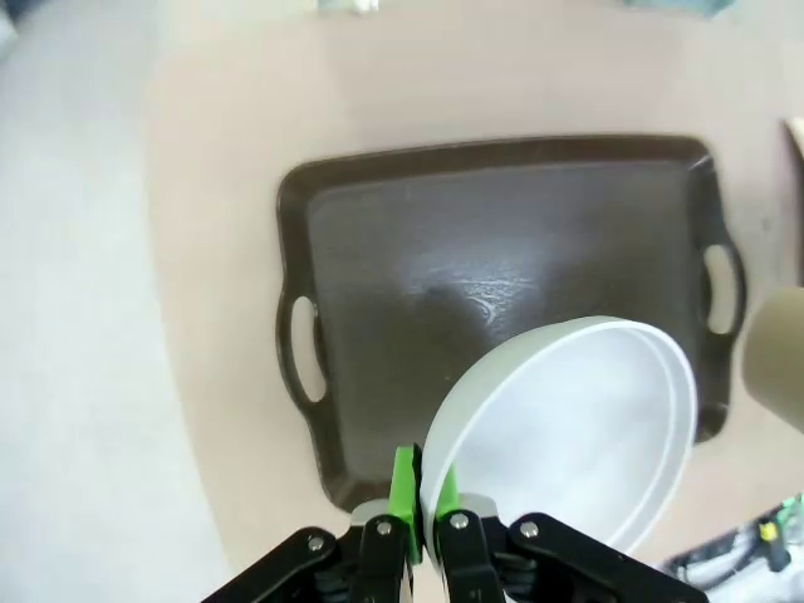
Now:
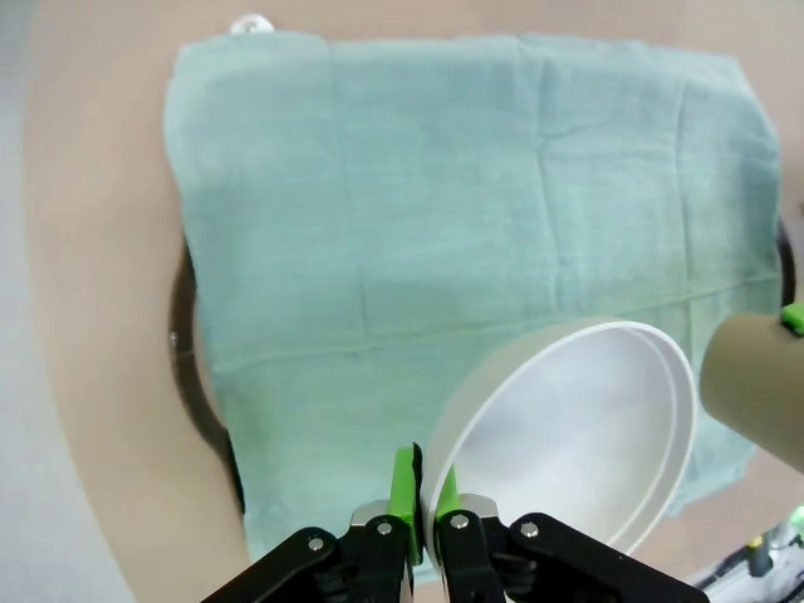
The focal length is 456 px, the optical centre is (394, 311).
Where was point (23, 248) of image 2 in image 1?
[146, 281]
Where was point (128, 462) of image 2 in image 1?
[220, 429]
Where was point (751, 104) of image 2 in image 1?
[698, 135]
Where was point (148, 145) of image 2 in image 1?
[235, 214]
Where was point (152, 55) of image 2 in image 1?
[232, 153]
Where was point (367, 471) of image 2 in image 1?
[388, 433]
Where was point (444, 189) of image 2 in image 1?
[432, 235]
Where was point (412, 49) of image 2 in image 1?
[406, 140]
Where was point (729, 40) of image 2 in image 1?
[676, 82]
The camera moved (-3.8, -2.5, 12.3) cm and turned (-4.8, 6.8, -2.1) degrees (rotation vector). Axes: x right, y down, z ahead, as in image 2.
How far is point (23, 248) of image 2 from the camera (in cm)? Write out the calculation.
Match in image 1: (146, 281)
Lens distortion: too large to triangulate
Depth ≈ 20.0 cm
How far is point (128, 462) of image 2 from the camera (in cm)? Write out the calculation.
Match in image 1: (220, 429)
Lens distortion: too large to triangulate
Depth ≈ 23.2 cm
